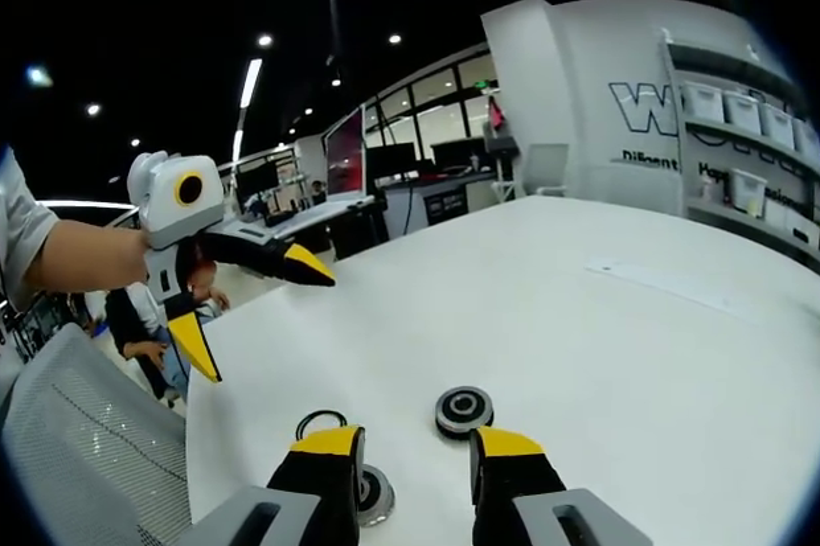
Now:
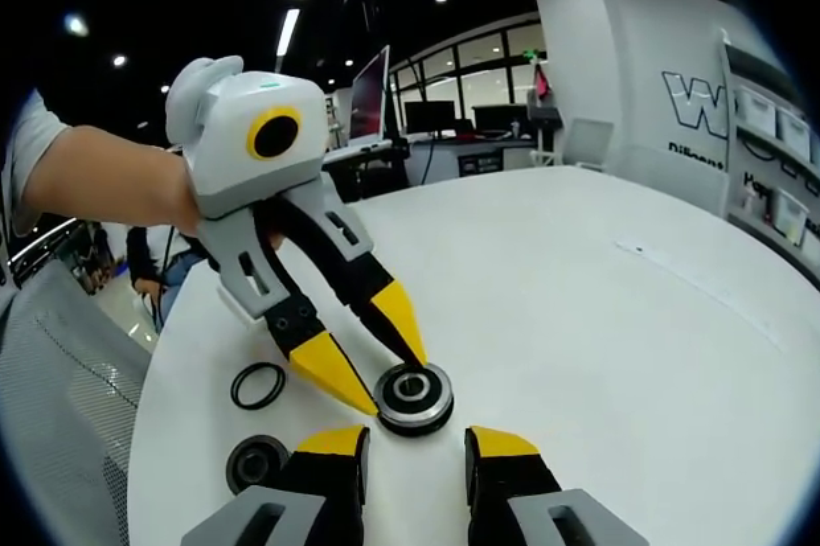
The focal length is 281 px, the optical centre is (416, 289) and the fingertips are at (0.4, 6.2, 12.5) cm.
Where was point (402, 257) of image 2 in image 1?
[394, 304]
